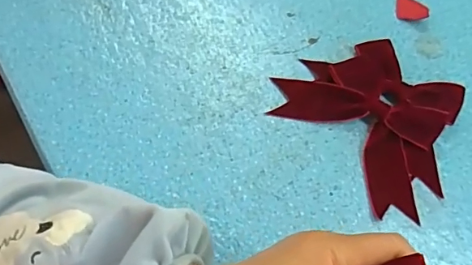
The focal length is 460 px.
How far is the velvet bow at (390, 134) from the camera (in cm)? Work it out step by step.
Edges: (301, 60), (443, 197)
Physical size ~ 17.8 cm
Size in the image = sqrt((443 - 301)**2 + (197 - 60)**2) = 197 px
Depth = focal length * physical size / size in the image = 460 * 17.8 / 197 = 41.6 cm
